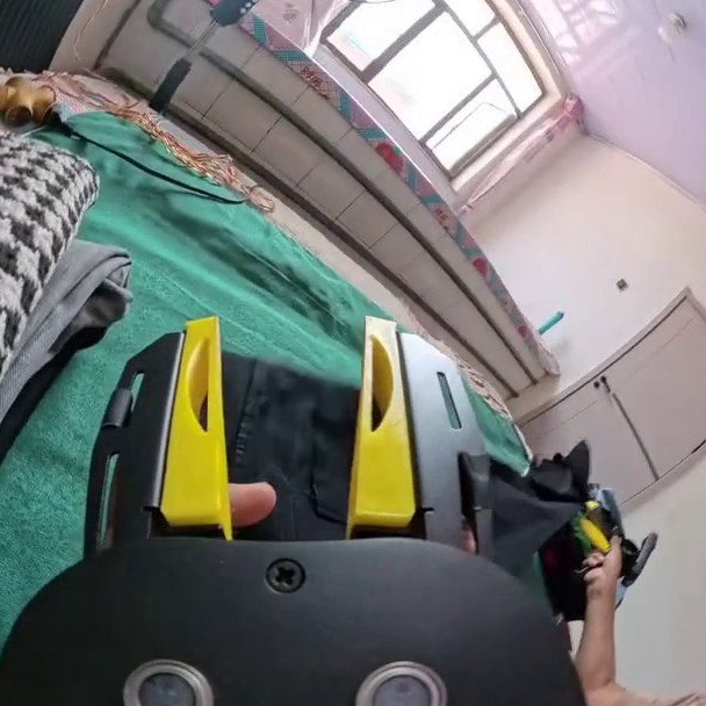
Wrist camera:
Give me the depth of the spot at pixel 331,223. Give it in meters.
Somewhere near 1.59 m.
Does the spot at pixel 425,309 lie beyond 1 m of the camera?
yes
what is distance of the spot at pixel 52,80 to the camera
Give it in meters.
Roughly 0.33 m.
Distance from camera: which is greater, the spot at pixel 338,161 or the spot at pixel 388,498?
Farther: the spot at pixel 338,161
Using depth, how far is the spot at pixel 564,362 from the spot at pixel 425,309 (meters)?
Just about 1.94 m.
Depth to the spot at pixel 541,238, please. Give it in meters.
Estimated at 3.50 m.
